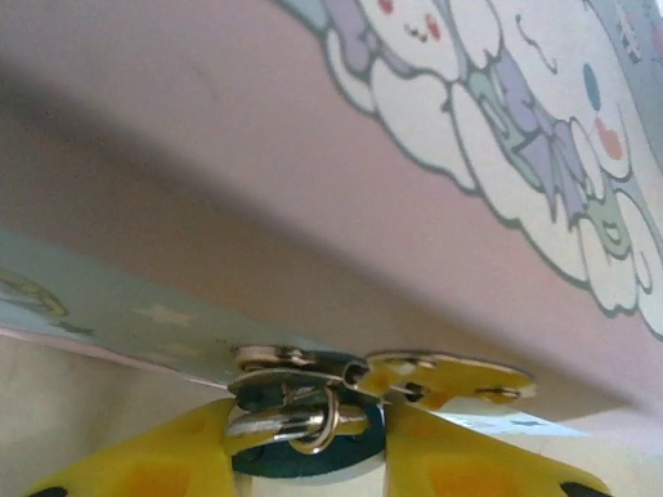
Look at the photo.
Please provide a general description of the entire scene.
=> A pastel pink and pale blue box decorated with white cartoon characters and stars fills most of the view. Shiny metal hardware with a ring is attached near its lower edge. Two yellow gripper fingers reach in from the bottom of the picture.
Compute the depth of point (x=285, y=365) in camera coordinates.
=> 7.2 cm.
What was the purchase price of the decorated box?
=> The price of the box cannot be determined from the photo.
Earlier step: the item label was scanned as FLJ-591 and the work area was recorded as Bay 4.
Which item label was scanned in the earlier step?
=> FLJ-591.
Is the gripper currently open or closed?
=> Partly open.
Compute the depth of the silver metal hasp at (x=289, y=388) in camera coordinates.
=> 7.5 cm.
Please determine whether point (x=451, y=362) is closer to the camera than point (x=57, y=444). Answer yes or no.
=> Yes.
Does the camera see point (x=368, y=286) at a greater distance than point (x=178, y=420)? Answer yes or no.
=> No.
